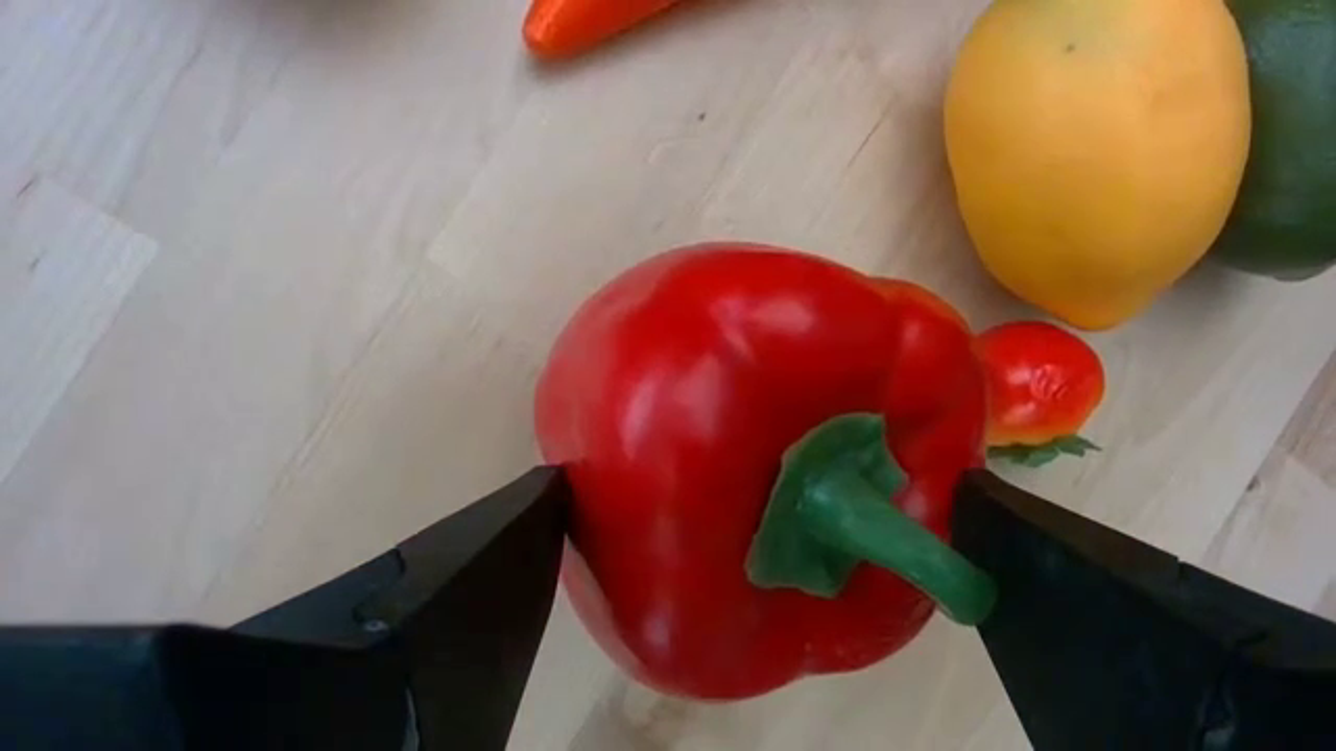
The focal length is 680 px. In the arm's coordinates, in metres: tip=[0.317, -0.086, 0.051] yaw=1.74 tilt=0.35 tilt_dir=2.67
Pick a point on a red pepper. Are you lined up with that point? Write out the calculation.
Red pepper: at (754, 459)
Spot straight below the gripper: (736, 499)
Offset right in the image ≈ -0.002 m
Offset up in the image ≈ 0.011 m
Image right, in the arm's axes = (cos(yaw), sin(yaw)) = (cos(1.74), sin(1.74)) = (-0.168, 0.986)
Image up, in the arm's axes = (-sin(yaw), cos(yaw)) = (-0.986, -0.168)
Move = offset right × image right + offset up × image up = -0.002 × (-0.168, 0.986) + 0.011 × (-0.986, -0.168) = (-0.011, -0.004) m
New position = tip + move = (0.317, -0.086) + (-0.011, -0.004) = (0.306, -0.090) m
Length of the move = √((-0.011)² + (-0.004)²) = 0.012 m
Lined up (within 0.02 m)? 0.012 < 0.02, so yes
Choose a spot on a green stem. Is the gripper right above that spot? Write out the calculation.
Green stem: at (848, 512)
Spot straight below the gripper: (736, 499)
Offset right in the image ≈ 0.009 m
Offset up in the image ≈ 0.004 m
Image right, in the arm's axes = (cos(yaw), sin(yaw)) = (cos(1.74), sin(1.74)) = (-0.168, 0.986)
Image up, in the arm's axes = (-sin(yaw), cos(yaw)) = (-0.986, -0.168)
Move = offset right × image right + offset up × image up = 0.009 × (-0.168, 0.986) + 0.004 × (-0.986, -0.168) = (-0.005, 0.008) m
New position = tip + move = (0.317, -0.086) + (-0.005, 0.008) = (0.312, -0.078) m
Length of the move = √((-0.005)² + 0.008²) = 0.009 m
Lined up (within 0.02 m)? 0.009 < 0.02, so yes
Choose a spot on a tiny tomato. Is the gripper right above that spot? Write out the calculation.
Tiny tomato: at (1038, 380)
Spot straight below the gripper: (736, 499)
Offset right in the image ≈ 0.082 m
Offset up in the image ≈ 0.015 m
Image right, in the arm's axes = (cos(yaw), sin(yaw)) = (cos(1.74), sin(1.74)) = (-0.168, 0.986)
Image up, in the arm's axes = (-sin(yaw), cos(yaw)) = (-0.986, -0.168)
Move = offset right × image right + offset up × image up = 0.082 × (-0.168, 0.986) + 0.015 × (-0.986, -0.168) = (-0.029, 0.078) m
New position = tip + move = (0.317, -0.086) + (-0.029, 0.078) = (0.288, -0.008) m
Length of the move = √((-0.029)² + 0.078²) = 0.083 m
Lined up (within 0.02 m)? 0.083 ≥ 0.02, so no
